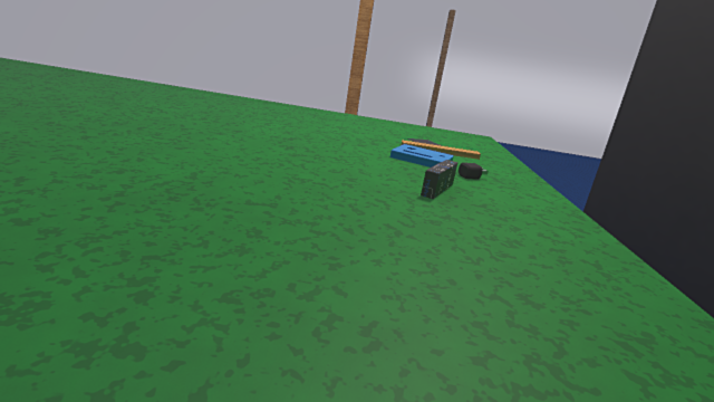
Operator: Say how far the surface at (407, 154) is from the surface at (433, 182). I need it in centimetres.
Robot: 18.3
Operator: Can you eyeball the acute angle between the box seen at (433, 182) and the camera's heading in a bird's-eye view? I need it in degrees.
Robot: 25
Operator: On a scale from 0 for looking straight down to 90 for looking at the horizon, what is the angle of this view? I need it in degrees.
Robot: 71
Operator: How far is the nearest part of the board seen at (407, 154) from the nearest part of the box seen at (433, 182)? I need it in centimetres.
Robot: 7.4
